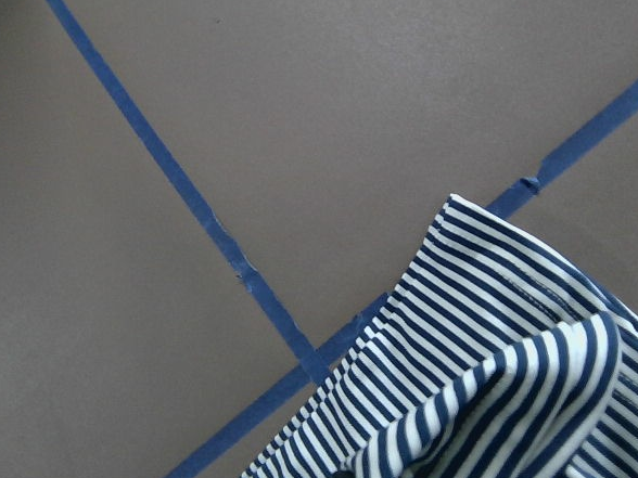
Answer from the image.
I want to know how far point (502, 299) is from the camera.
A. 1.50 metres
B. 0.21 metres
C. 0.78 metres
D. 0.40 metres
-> B
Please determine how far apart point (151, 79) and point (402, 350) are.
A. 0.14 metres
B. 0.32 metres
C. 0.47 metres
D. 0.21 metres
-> D
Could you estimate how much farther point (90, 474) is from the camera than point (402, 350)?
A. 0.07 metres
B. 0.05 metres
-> B
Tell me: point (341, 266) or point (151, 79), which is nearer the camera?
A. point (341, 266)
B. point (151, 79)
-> A
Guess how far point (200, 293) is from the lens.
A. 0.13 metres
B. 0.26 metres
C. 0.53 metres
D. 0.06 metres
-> B
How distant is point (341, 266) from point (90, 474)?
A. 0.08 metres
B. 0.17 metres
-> B
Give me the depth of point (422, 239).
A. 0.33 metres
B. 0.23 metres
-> B
